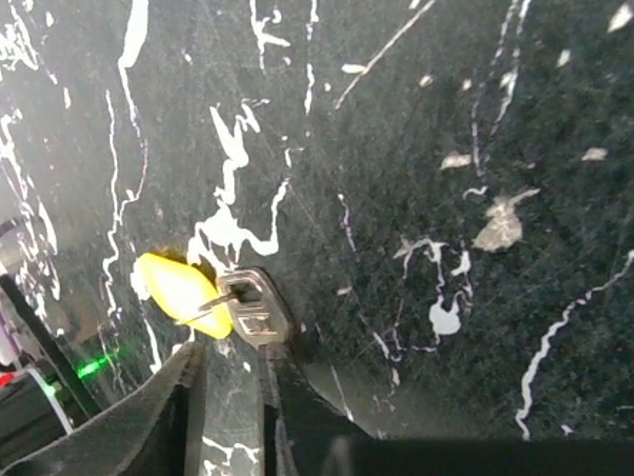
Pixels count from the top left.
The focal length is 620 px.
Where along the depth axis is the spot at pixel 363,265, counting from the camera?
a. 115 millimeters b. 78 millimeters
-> a
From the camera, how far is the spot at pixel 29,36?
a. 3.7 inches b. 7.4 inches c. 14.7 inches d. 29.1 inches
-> b
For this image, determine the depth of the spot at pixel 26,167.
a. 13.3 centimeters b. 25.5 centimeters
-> b
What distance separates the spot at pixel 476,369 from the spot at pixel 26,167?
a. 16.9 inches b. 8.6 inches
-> b
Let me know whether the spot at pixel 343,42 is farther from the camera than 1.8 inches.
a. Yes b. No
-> a
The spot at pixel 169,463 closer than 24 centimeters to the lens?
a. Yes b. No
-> a
